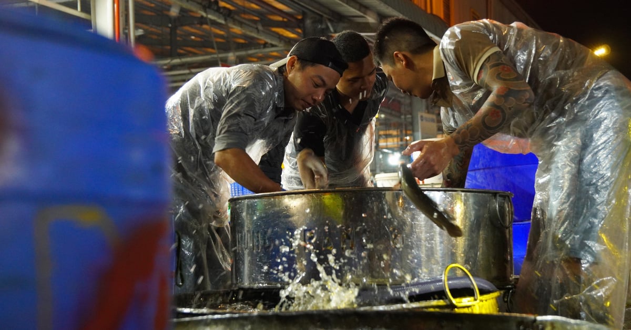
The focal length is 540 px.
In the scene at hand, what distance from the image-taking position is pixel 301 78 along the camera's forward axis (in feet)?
9.29

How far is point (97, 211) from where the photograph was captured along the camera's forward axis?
21.9 inches

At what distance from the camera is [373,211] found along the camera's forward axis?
189 cm

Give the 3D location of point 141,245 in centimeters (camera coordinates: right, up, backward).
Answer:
(-19, -9, -58)

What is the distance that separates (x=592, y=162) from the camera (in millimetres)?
2168

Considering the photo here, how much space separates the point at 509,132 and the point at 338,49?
114 centimetres

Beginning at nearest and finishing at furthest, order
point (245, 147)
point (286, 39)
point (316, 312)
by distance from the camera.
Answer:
point (316, 312)
point (245, 147)
point (286, 39)

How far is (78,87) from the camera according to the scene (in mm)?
553

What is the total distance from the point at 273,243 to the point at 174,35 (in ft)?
18.4

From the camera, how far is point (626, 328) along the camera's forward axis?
2.32 m

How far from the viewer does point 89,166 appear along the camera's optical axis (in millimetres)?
555

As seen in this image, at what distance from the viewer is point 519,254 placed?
3.84m

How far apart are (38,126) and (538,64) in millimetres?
2208

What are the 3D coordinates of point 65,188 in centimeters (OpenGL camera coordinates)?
(-25, -2, -54)

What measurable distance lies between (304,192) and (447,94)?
1.17 meters

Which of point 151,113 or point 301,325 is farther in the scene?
point 301,325

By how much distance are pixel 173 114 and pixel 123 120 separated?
2319 mm

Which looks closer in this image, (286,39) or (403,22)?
(403,22)

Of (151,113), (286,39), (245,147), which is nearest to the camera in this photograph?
(151,113)

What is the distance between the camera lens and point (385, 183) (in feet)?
21.5

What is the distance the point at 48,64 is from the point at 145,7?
634cm

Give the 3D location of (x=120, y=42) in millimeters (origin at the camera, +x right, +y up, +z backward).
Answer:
(-220, 138, -605)

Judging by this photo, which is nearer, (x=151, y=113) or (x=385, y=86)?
(x=151, y=113)
